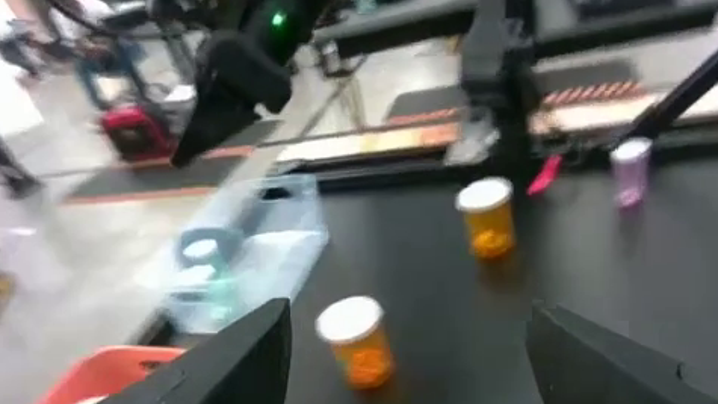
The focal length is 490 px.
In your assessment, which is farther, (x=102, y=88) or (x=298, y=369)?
(x=102, y=88)

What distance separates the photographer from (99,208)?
3.242m

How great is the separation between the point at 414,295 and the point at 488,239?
0.094 meters

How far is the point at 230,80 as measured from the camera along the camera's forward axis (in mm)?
325

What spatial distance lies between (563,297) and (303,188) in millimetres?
324

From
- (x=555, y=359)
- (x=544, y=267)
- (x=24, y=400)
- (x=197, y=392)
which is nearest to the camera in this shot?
(x=197, y=392)

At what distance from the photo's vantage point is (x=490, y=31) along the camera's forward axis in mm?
567

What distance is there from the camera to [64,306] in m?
2.287

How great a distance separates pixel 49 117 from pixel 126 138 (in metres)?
2.068

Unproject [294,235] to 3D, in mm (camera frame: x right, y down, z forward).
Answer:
(-82, 43, 624)

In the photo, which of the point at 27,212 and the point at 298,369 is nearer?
the point at 298,369

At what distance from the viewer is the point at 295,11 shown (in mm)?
381

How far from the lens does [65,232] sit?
3044 millimetres

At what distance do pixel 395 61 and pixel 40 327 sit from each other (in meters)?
3.121

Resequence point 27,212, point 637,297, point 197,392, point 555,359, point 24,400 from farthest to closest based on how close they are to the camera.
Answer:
point 27,212 → point 24,400 → point 637,297 → point 555,359 → point 197,392

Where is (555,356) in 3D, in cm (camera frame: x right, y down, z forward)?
(3.7, 2.9, 9.1)

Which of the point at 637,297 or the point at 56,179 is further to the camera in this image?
the point at 56,179

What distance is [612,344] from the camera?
0.261ft

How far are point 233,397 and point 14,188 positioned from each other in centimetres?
474.1

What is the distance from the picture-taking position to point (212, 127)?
14.83 inches

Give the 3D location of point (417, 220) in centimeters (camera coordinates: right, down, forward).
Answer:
(7.2, 2.3, 59.9)

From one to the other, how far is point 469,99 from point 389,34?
41.8 centimetres

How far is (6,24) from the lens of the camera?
4.446 m
